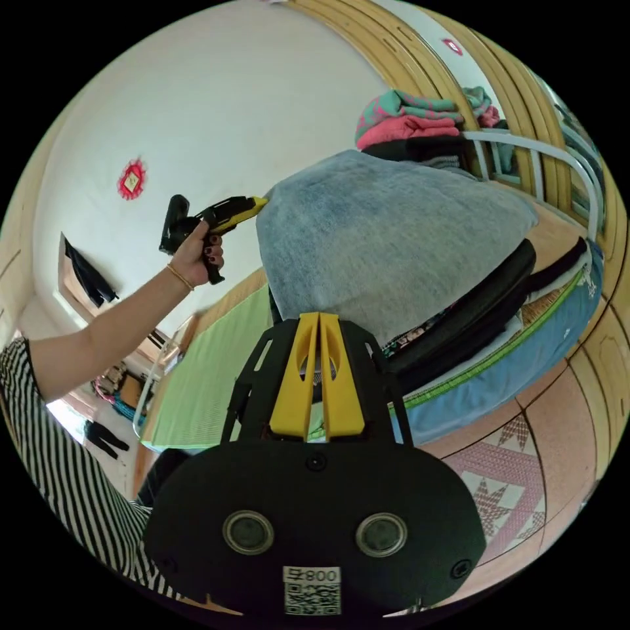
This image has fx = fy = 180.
What's the distance from my viewpoint to the point at x=281, y=405 in cm?
=> Estimated at 6.7 cm.
Is the point at x=287, y=395 further back in the scene than the point at x=451, y=380? (Y/N)
=> N
So which is further, the point at x=346, y=419 or the point at x=261, y=466?
=> The more distant is the point at x=346, y=419.
For this image, determine the depth of the point at x=256, y=415. Report lengths in cm.
=> Close to 6.1 cm.
So how far away from us is the point at x=256, y=395 in this picture in cm?
=> I'd say 6.8 cm.
